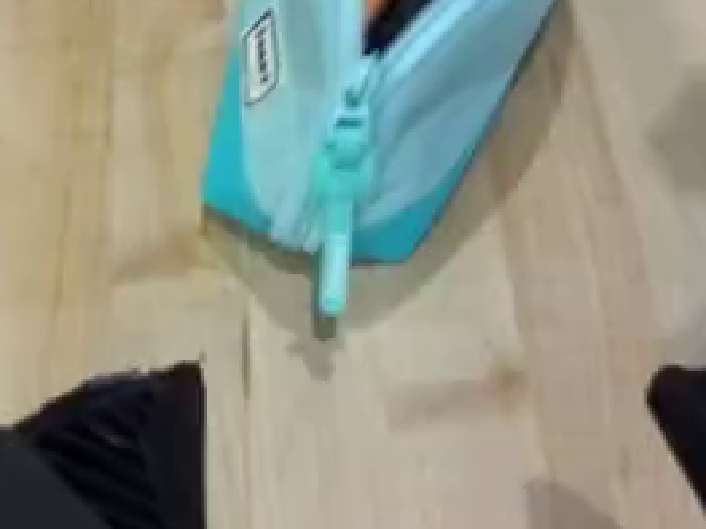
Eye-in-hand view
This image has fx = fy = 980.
Operator: Give the depth of the surface at (519, 441) relative to the camera. (in centimeters)
Robot: 31.2cm
Operator: Find out if the surface at (696, 178) is farther than 20cm from the camera
Answer yes or no.
Robot: yes
Operator: how far is it the surface at (492, 277) to the surface at (516, 342)
(in centimeters)
Robot: 2.5cm
Operator: If I'm looking through this camera, how far away is the surface at (264, 218)? (in centimeters)
Robot: 32.5cm
Operator: I want to know how far the surface at (52, 140) is from the surface at (264, 218). (in centimeters)
Robot: 10.0cm
